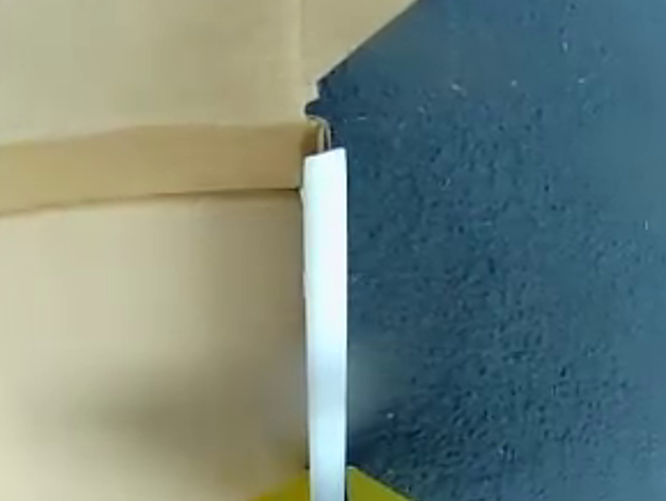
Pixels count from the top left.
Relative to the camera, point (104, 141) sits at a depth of 9.9 cm.
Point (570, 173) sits 10.3 cm from the camera.
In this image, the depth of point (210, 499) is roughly 10.4 cm.
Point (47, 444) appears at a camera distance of 10.2 cm.
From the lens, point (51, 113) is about 9.8 cm away.
